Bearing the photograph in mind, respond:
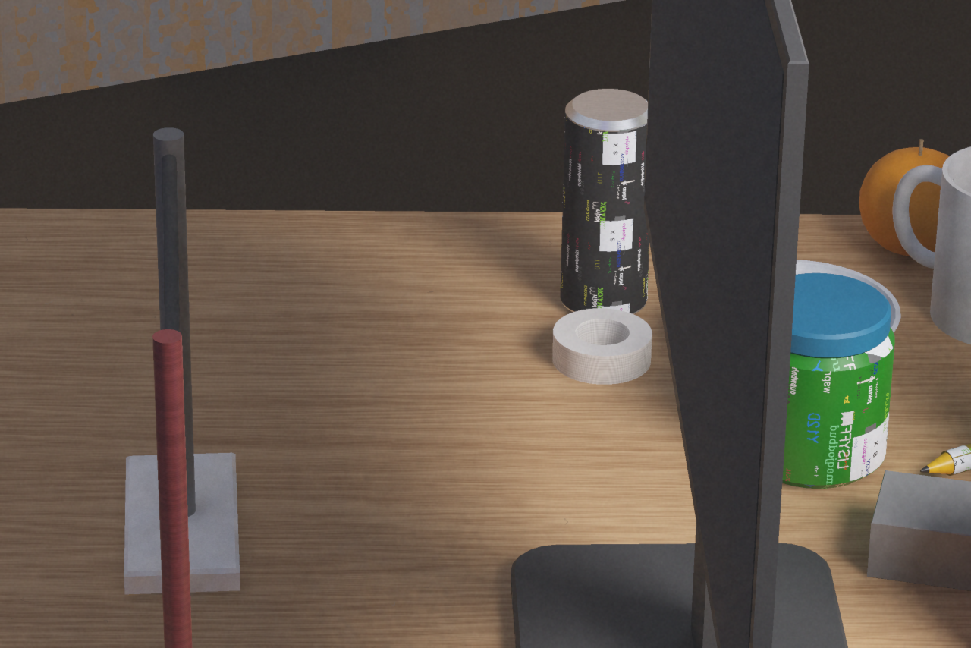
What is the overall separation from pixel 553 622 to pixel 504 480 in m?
0.158

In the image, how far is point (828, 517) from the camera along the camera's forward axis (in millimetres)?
1891

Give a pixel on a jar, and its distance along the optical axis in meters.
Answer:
[837,382], 1.879 meters

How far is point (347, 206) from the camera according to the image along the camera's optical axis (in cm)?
410.5

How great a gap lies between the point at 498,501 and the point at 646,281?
0.240 metres

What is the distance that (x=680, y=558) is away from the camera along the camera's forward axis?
1.835 metres

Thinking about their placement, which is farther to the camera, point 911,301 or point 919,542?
point 911,301

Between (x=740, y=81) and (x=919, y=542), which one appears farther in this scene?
(x=919, y=542)

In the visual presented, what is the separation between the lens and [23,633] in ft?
5.846

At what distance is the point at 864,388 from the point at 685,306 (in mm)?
228

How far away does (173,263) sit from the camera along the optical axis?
1.715 m

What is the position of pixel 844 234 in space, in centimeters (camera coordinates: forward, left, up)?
(219.0, -22.8, 5.7)

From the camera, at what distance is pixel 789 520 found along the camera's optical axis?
188.8 cm

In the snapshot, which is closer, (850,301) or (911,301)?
(850,301)

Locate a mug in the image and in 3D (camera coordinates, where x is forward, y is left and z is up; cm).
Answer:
(948,240), at (205.1, -27.6, 4.9)

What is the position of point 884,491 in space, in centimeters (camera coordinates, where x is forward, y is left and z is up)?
(185.0, -21.4, -9.0)

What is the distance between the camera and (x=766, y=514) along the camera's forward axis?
4.549 ft

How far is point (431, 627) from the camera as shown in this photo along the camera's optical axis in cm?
179.2

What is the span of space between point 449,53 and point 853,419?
8.679 feet
